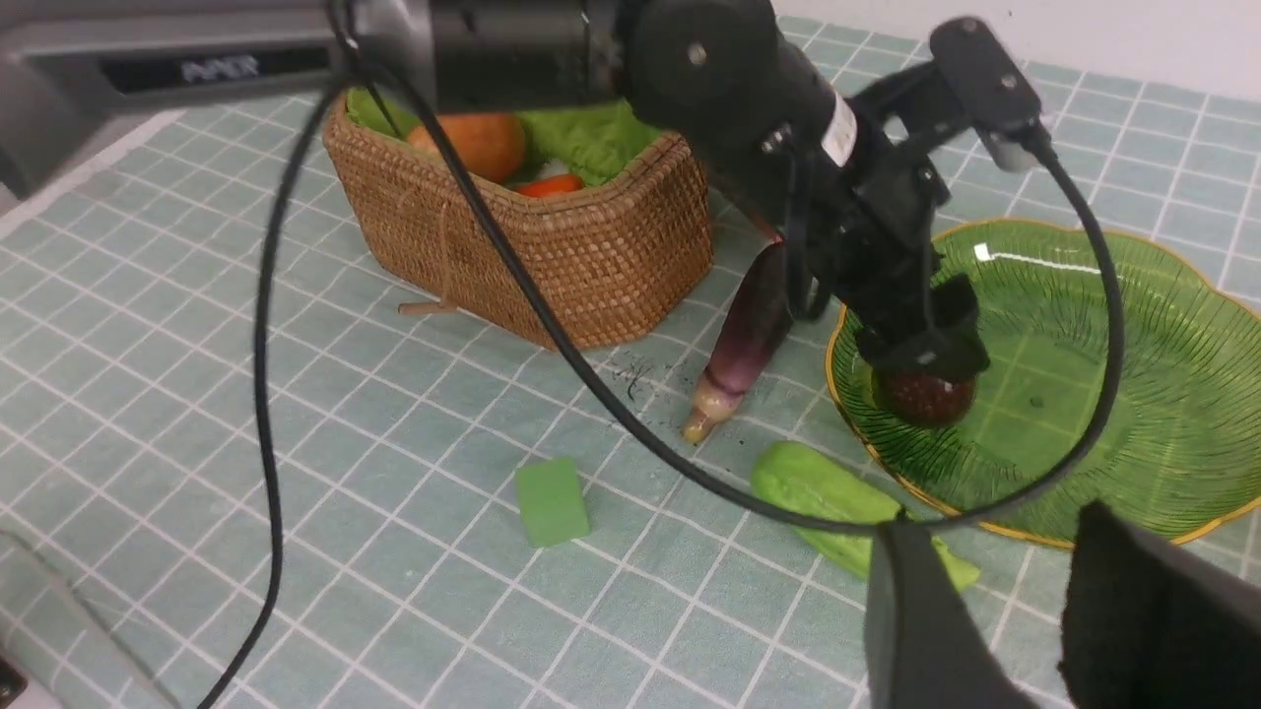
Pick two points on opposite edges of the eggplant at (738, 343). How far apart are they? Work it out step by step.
Real size ≈ 3.6 cm
Edges: (719, 335), (771, 357)
Size in the image = √((771 - 719)² + (357 - 335)²) = 56 px
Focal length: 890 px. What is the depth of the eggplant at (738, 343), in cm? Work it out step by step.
Depth = focal length · real size / size in the image = 890 · 3.6 / 56 = 57.2 cm
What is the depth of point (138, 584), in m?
0.539
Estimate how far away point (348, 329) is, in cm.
66.8
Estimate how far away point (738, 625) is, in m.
0.475
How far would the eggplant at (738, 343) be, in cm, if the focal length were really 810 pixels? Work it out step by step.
Depth = focal length · real size / size in the image = 810 · 3.6 / 56 = 52.1 cm
